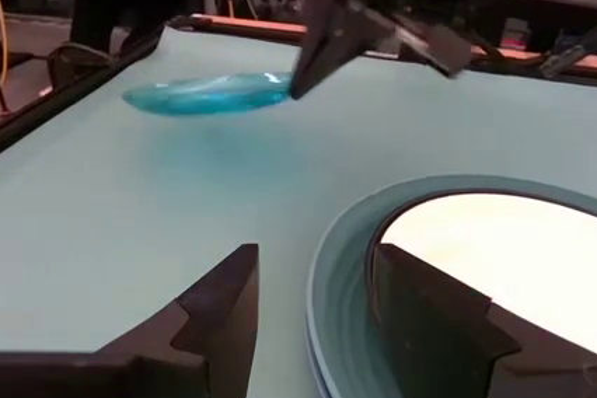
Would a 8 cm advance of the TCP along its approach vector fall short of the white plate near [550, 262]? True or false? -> true
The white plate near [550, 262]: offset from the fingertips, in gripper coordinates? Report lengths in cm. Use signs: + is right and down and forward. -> 15.9, 8.5, 14.7
